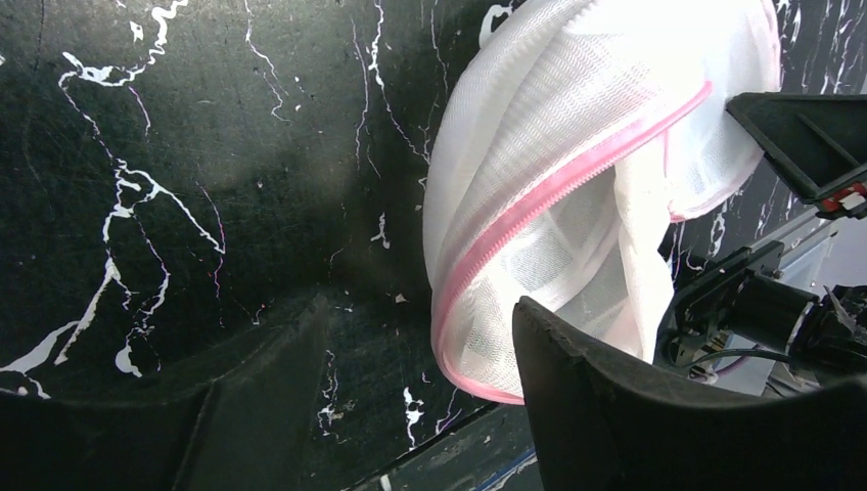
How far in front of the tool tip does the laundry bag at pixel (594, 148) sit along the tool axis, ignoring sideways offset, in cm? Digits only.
0.9
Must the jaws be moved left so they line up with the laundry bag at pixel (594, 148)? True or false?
false
